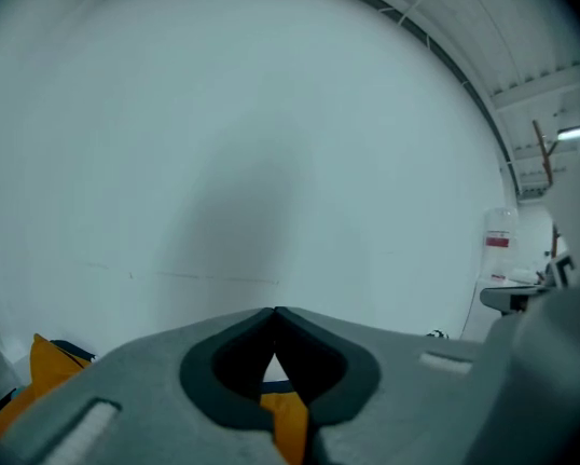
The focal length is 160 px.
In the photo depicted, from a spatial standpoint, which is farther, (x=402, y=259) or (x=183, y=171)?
(x=402, y=259)

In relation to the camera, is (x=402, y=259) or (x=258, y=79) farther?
(x=402, y=259)

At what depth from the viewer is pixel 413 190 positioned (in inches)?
18.71

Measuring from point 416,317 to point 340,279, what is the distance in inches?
17.52

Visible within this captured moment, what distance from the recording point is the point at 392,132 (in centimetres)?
44.6

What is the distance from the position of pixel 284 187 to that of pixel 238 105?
228mm

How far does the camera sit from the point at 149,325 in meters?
0.268

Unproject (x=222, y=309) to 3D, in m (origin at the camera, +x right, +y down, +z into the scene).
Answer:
(-0.145, 0.170, 0.320)

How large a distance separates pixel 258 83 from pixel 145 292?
1.876 ft

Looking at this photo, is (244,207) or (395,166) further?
(395,166)

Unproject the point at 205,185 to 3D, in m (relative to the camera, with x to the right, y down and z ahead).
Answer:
(-0.174, -0.099, 0.302)

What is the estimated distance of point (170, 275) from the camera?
11.27 inches

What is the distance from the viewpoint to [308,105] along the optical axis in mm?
360

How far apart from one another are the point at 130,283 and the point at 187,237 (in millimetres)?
177

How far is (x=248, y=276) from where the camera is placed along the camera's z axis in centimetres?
33.5

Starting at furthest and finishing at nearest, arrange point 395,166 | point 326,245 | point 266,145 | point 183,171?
point 395,166
point 326,245
point 266,145
point 183,171

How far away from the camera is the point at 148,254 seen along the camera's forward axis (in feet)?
0.886

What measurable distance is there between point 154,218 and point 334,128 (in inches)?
18.98

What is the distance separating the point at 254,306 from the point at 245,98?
491 millimetres

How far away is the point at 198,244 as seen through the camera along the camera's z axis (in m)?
0.303

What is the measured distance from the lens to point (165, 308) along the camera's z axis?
282 mm

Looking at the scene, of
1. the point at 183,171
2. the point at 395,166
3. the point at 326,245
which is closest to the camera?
the point at 183,171

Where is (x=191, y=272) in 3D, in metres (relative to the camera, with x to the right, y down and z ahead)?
(-0.205, 0.085, 0.300)
